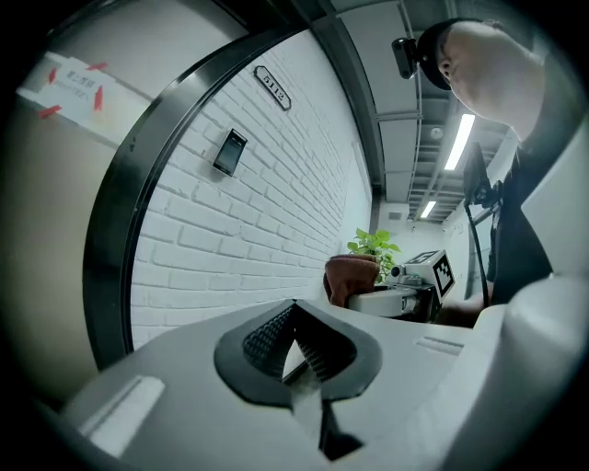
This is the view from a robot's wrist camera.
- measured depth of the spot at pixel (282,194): 25.1 inches.
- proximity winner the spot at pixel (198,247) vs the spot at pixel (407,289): The spot at pixel (407,289).
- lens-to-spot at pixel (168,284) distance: 11.6 inches.
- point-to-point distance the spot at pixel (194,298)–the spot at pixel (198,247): 6.4 inches.
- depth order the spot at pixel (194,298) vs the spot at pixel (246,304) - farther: The spot at pixel (246,304).
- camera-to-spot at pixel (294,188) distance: 27.9 inches.
